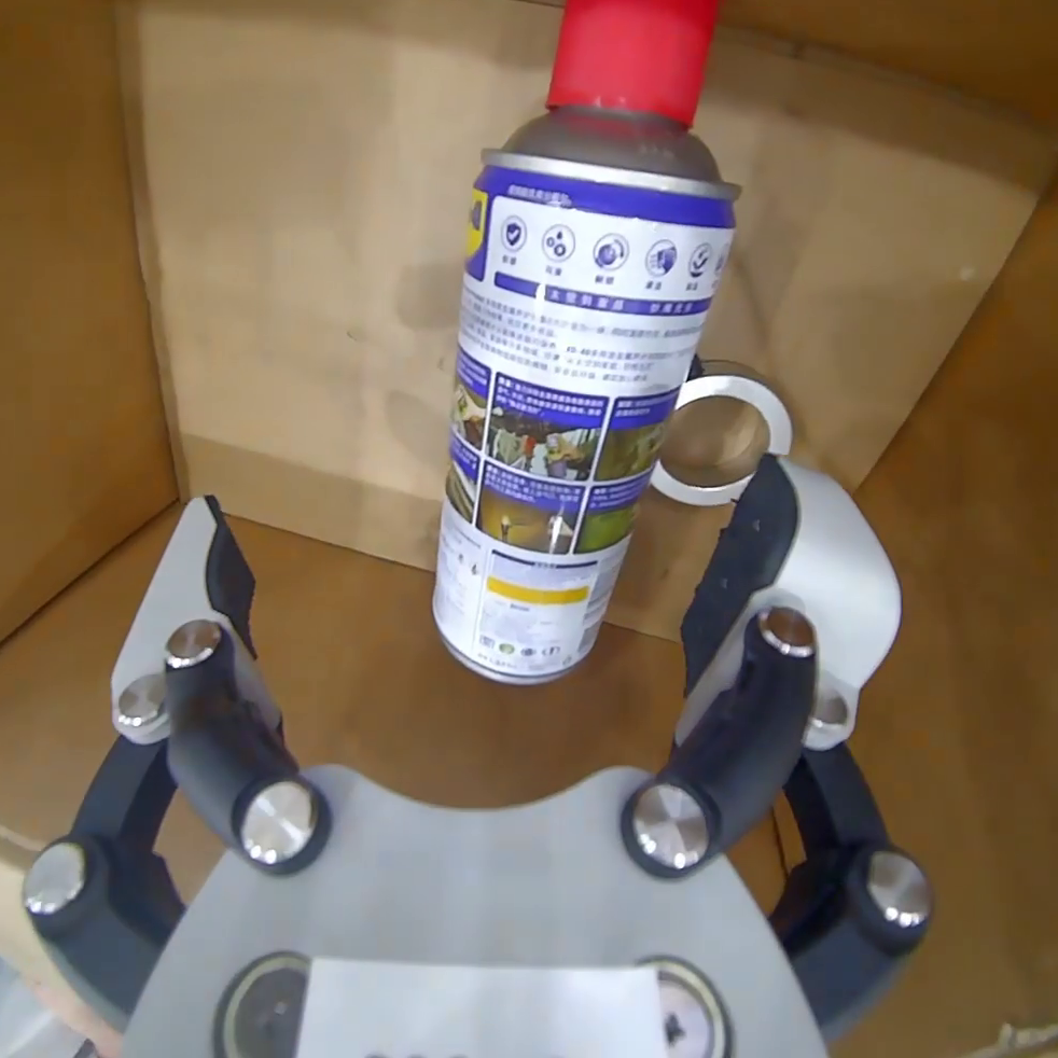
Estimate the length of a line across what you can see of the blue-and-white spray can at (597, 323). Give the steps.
Physical span ≈ 5.9 cm
Edge pixels: (463, 286), (696, 351)
Span in the image = √((696 - 463)² + (351 - 286)²) = 242 px
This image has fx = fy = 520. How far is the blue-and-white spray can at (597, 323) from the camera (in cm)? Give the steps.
Distance from the camera = focal length × physical span / span in the image = 520 × 5.9 / 242 = 12.7 cm
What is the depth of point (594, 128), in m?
0.10
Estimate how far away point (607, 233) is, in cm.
10.2
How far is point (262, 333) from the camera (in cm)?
20.6
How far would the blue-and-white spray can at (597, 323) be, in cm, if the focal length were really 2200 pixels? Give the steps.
Distance from the camera = focal length × physical span / span in the image = 2200 × 5.9 / 242 = 53.6 cm
